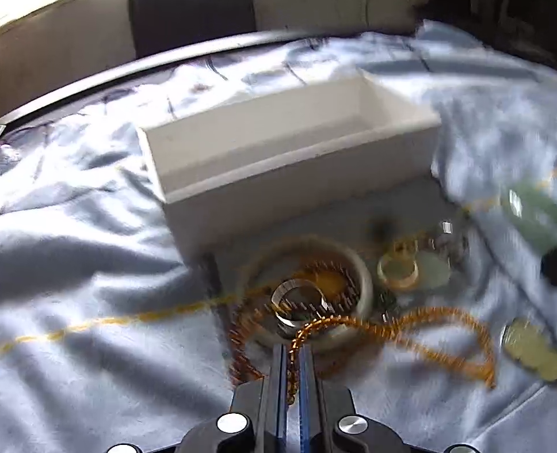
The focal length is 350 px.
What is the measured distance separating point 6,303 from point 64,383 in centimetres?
8.7

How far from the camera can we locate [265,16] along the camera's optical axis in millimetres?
1187

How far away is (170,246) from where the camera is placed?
20.8cm

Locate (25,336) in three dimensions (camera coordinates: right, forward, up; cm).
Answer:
(-15.1, 16.2, -5.9)

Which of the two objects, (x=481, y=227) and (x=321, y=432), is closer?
(x=321, y=432)

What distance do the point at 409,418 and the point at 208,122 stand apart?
0.226 meters

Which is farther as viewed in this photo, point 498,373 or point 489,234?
point 489,234

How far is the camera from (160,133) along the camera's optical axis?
0.237m

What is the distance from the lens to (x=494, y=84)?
0.359m

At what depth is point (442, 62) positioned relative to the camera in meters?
0.409

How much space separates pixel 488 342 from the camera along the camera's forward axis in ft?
0.488

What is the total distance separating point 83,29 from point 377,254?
4.208 ft

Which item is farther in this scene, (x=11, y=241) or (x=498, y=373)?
(x=11, y=241)

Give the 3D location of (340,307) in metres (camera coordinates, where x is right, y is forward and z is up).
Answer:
(0.029, 0.160, -0.037)

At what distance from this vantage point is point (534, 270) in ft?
0.584

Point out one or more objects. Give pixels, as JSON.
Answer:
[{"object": "white bangle", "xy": [363, 271]}, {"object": "amber bead necklace", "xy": [435, 320]}, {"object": "cream ring", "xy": [398, 269]}]

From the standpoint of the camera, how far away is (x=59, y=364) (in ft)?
0.492

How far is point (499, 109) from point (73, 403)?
0.435m
